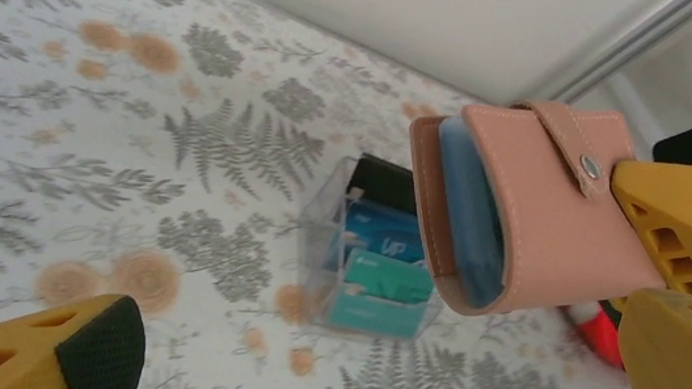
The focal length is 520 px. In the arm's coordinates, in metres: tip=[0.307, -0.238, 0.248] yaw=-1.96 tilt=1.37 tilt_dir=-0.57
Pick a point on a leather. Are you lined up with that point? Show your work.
Leather: pixel (572, 244)
Going straight down, the gripper lands: below the image
Gap right in the image ≈ 0.081 m
Gap up in the image ≈ 0.053 m
Image right, in the arm's axes = (cos(yaw), sin(yaw)) = (cos(-1.96), sin(-1.96)) = (-0.379, -0.925)
Image up, in the arm's axes = (-sin(yaw), cos(yaw)) = (0.925, -0.379)
Move = gap right × image right + gap up × image up = 0.081 × (-0.379, -0.925) + 0.053 × (0.925, -0.379) = (0.018, -0.095) m
Target = tip + move = (0.307, -0.238) + (0.018, -0.095) = (0.325, -0.333) m
Length of the move = √(0.018² + (-0.095)²) = 0.097 m
Lined up (within 0.02 m)? 0.097 ≥ 0.02, so no
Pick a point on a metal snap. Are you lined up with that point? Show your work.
Metal snap: pixel (591, 168)
Going straight down, the gripper lands: below the image
Gap right in the image ≈ 0.092 m
Gap up in the image ≈ 0.085 m
Image right, in the arm's axes = (cos(yaw), sin(yaw)) = (cos(-1.96), sin(-1.96)) = (-0.379, -0.925)
Image up, in the arm's axes = (-sin(yaw), cos(yaw)) = (0.925, -0.379)
Move = gap right × image right + gap up × image up = 0.092 × (-0.379, -0.925) + 0.085 × (0.925, -0.379) = (0.044, -0.117) m
Target = tip + move = (0.307, -0.238) + (0.044, -0.117) = (0.351, -0.355) m
Length of the move = √(0.044² + (-0.117)²) = 0.125 m
Lined up (within 0.02 m)? 0.125 ≥ 0.02, so no
